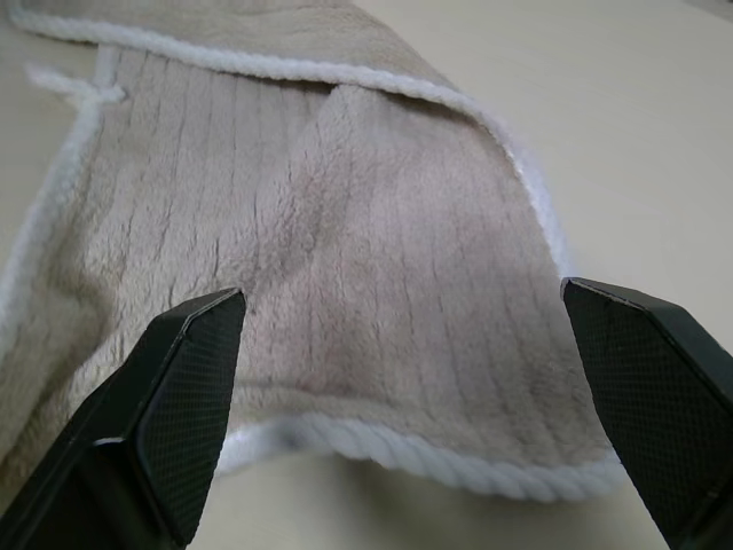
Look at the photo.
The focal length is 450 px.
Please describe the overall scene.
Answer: A soft, beige, ribbed cloth with thick white edging lies on a plain, pale surface, with part of it folded over at the top. Two dark gripper fingers with textured inner faces extend into view from the lower left and lower right.
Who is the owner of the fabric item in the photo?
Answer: The photo does not show its owner.
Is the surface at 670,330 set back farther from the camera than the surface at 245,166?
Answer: no
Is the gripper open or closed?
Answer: It is open.
